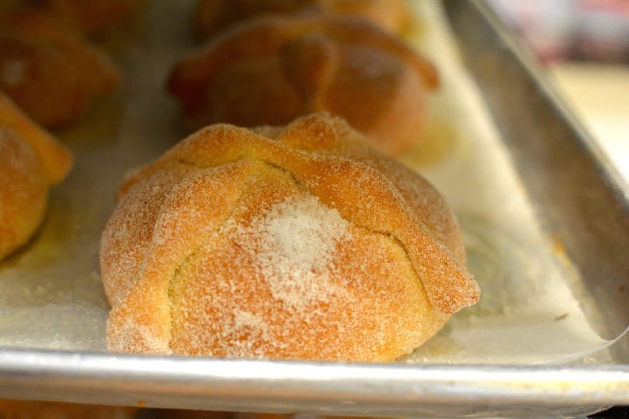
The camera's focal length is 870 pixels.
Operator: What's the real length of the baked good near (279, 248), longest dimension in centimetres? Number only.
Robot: 11.5
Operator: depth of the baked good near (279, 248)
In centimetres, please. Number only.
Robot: 27.6
